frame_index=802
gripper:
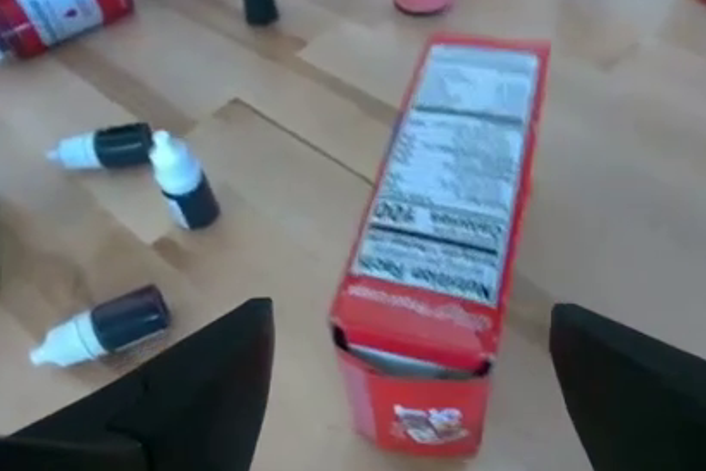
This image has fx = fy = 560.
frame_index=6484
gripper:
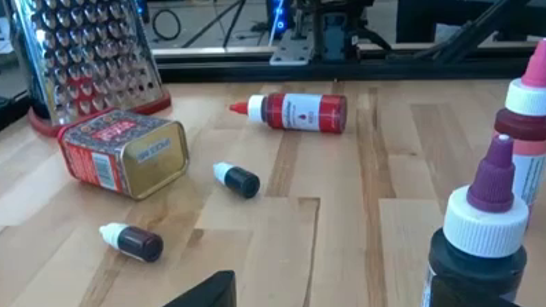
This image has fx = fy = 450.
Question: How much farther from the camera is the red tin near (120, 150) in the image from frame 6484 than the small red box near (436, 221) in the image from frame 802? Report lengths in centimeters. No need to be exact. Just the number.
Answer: 18

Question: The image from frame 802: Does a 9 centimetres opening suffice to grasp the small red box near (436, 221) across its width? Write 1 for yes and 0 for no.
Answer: 1

